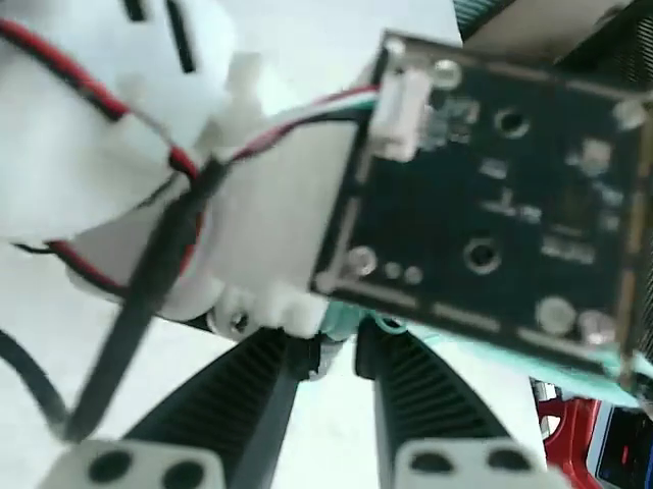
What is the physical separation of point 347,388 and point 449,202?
0.295 meters

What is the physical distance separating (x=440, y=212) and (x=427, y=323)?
0.023 metres

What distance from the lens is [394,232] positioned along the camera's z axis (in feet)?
0.317

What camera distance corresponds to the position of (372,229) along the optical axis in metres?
0.097

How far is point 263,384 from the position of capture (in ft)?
0.325

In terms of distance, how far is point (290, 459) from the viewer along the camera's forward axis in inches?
12.79

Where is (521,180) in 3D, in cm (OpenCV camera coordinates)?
(3.8, -1.3, 9.4)

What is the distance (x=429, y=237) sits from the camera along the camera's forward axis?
0.095 m

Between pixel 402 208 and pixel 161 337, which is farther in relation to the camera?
pixel 161 337

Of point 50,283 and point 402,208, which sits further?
point 50,283

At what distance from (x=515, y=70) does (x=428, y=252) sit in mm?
43

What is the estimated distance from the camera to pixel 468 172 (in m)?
0.096

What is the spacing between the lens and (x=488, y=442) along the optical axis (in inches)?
3.09

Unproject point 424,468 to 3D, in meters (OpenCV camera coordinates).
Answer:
(0.014, 0.036, 0.074)

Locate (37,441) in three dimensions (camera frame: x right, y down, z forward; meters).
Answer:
(-0.154, 0.101, 0.236)

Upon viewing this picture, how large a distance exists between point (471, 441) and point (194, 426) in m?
0.049

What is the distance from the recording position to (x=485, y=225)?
0.308 ft

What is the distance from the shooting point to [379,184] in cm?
9.9

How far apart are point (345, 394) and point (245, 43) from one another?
283mm

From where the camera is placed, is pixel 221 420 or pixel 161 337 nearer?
pixel 221 420

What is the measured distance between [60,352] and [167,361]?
5.8 cm
